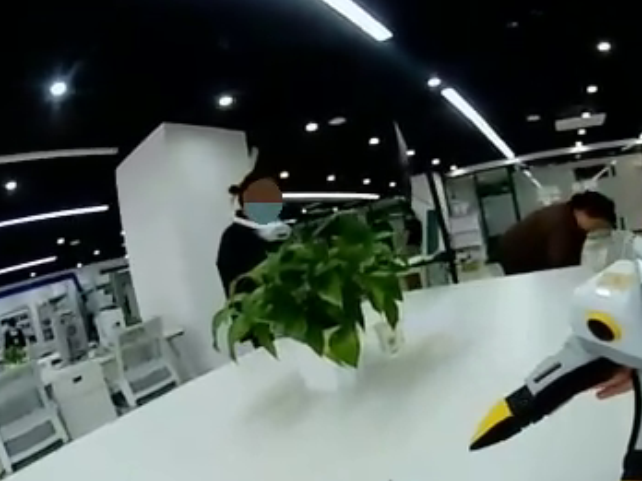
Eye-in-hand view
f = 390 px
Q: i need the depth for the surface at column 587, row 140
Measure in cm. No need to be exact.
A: ~471 cm
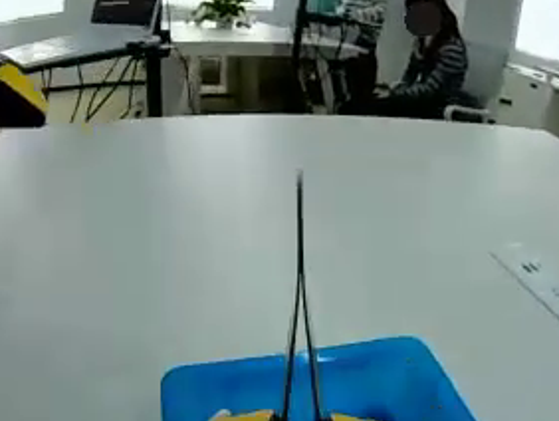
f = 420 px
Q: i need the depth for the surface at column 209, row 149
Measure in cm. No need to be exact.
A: ~54 cm
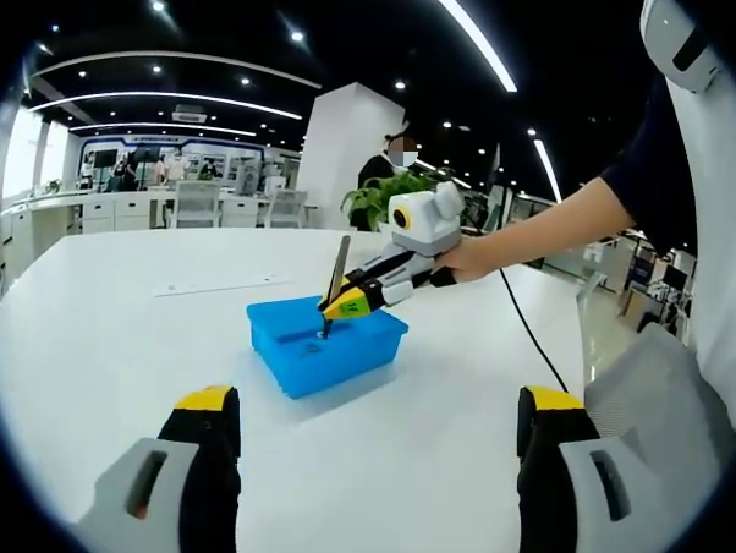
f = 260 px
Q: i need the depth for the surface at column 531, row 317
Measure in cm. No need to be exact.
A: ~57 cm
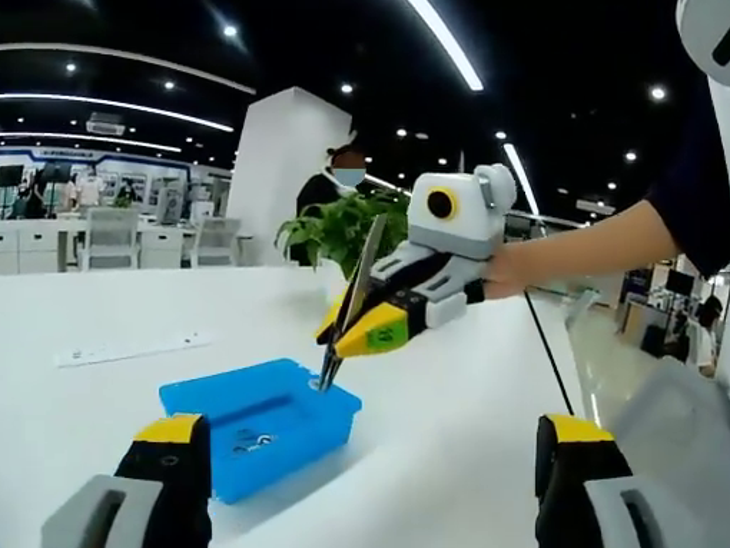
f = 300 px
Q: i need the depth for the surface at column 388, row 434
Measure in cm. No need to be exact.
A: ~30 cm
